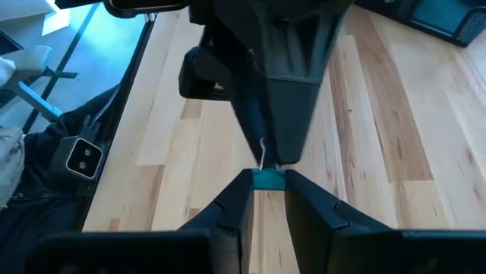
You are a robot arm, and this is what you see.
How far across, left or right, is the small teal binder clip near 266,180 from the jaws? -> Left by 0.2 cm.
